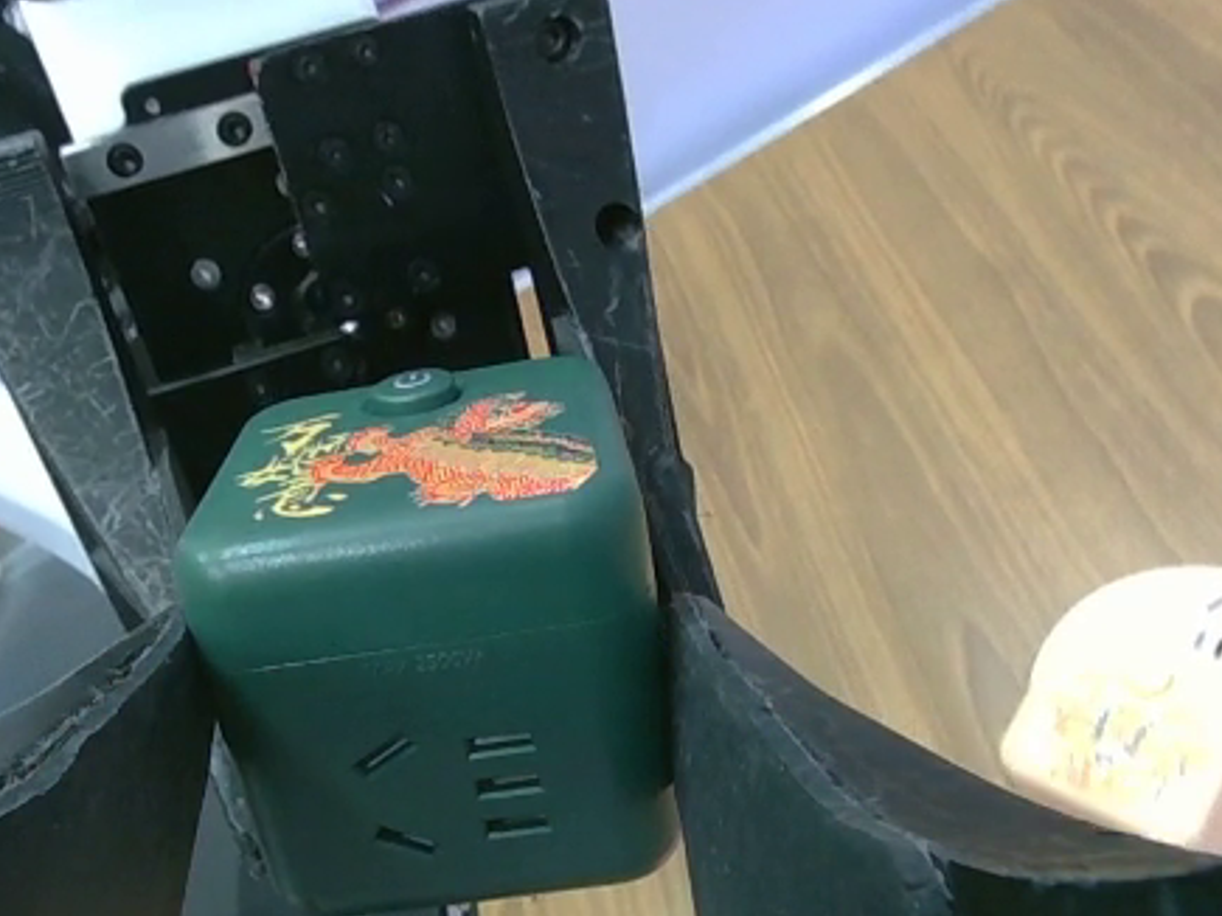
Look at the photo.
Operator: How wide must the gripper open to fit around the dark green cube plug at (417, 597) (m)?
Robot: ~0.052 m
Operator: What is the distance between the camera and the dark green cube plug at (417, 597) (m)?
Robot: ~0.125 m
